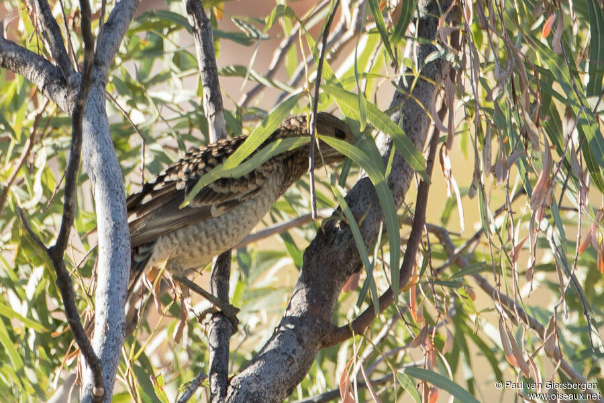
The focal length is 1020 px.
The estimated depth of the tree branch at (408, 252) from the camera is 86 centimeters.
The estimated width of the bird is 11 centimeters.
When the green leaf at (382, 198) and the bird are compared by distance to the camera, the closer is the green leaf.
